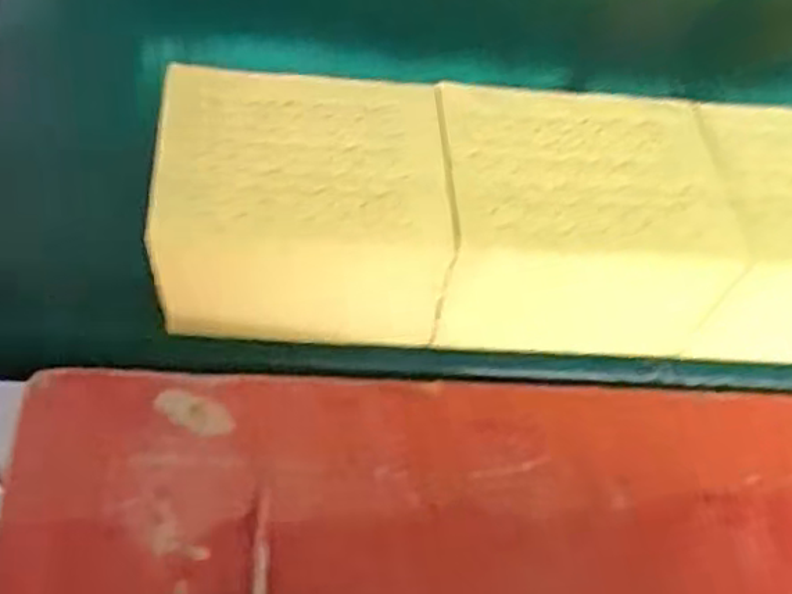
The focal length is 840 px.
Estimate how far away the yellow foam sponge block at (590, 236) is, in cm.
52.4
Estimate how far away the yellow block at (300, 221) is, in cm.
51.3
